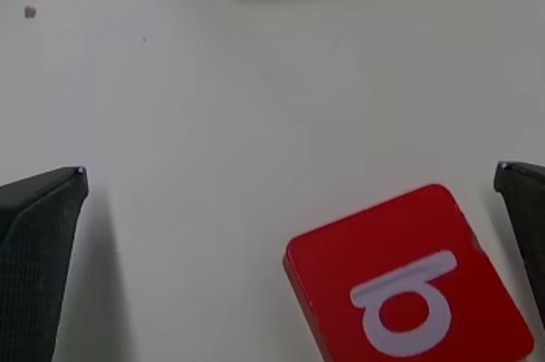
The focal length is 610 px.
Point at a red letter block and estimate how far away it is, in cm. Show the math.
Location: (412, 313)
Edge pixels: (318, 341), (489, 261)
Size in the image = sqrt((489 - 318)^2 + (341 - 261)^2) = 189 px
Actual size: about 3.1 cm
Distance from the camera = focal length * actual size / size in the image = 610 * 3.1 / 189 = 10.0 cm
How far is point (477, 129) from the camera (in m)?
0.124
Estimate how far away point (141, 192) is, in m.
0.116
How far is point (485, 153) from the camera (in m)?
0.120
